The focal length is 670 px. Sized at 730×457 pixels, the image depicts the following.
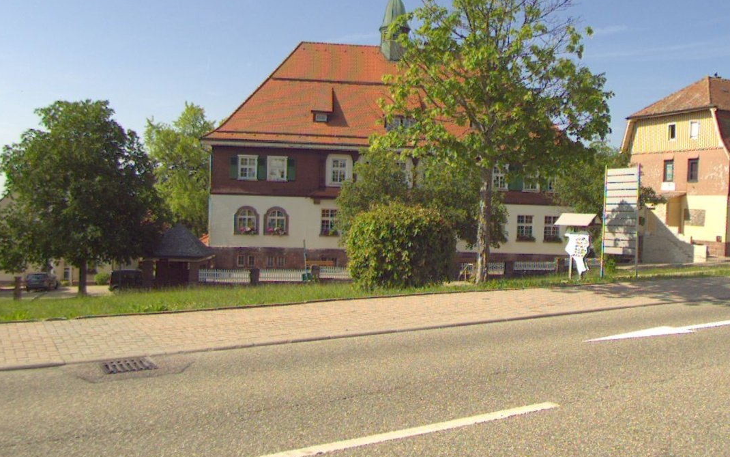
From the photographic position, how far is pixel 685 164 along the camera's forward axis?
174 ft

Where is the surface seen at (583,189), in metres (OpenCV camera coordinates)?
(14.22, -2.45, 43.47)

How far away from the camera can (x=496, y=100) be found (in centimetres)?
1185

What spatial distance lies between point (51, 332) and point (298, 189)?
40.9m

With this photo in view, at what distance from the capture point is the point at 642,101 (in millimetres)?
57072

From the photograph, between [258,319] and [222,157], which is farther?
[222,157]

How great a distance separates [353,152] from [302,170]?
386 centimetres

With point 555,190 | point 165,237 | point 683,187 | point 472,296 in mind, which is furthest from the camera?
point 683,187

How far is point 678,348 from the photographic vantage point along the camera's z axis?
7690mm

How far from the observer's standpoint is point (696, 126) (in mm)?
51817

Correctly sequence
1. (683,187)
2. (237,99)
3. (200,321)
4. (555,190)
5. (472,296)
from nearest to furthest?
(200,321) → (472,296) → (555,190) → (237,99) → (683,187)

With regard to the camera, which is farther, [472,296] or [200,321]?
[472,296]

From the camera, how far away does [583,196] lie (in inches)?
1700

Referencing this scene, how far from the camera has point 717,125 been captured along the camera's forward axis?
49539 millimetres

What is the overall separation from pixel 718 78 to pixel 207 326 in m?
58.3

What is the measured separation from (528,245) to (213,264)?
23.5 metres

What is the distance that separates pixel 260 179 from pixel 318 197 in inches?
171

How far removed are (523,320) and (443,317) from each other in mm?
1159

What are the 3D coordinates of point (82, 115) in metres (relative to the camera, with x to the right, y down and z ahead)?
(-15.89, -6.08, 37.84)

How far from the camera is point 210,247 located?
4329 cm

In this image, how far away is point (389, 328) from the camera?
28.2 ft

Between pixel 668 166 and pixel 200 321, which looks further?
pixel 668 166

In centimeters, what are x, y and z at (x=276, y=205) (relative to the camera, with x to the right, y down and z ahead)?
(-638, -157, 4857)
